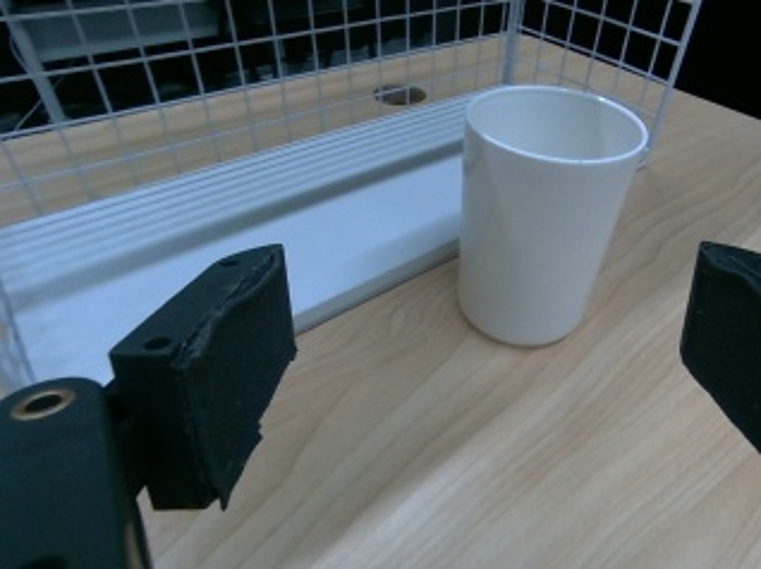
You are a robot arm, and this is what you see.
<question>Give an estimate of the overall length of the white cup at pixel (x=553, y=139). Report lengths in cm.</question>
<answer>I'd guess 11.8 centimeters.</answer>
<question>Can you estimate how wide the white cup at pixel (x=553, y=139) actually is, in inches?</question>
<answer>Roughly 2.5 inches.</answer>
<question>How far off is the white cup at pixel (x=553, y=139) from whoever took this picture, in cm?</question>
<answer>Approximately 24.6 centimeters.</answer>
